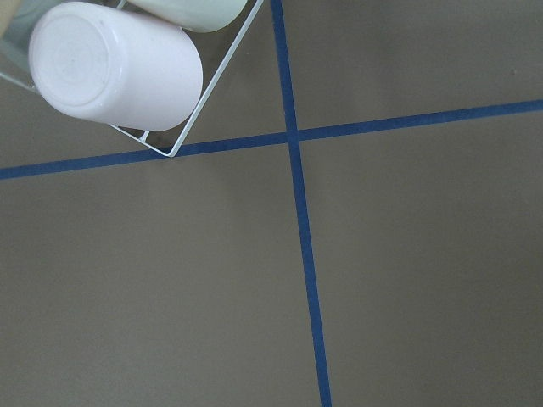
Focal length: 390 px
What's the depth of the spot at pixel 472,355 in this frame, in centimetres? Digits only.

36.6

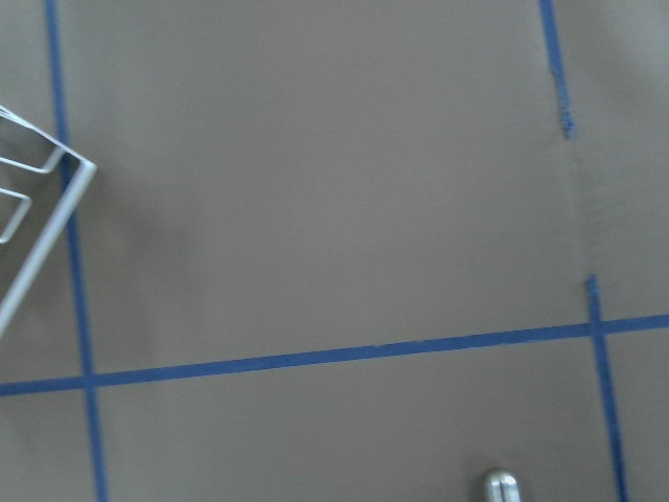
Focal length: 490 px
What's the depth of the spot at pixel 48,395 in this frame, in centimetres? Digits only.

36.5

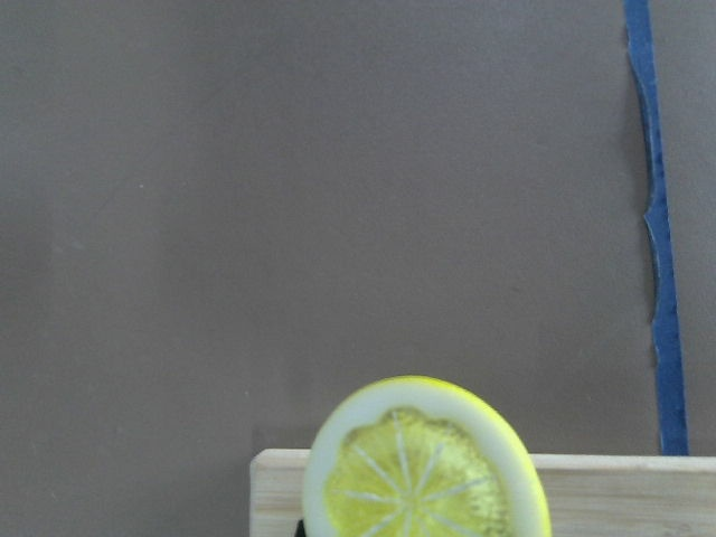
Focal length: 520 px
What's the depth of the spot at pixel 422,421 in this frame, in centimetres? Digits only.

12.9

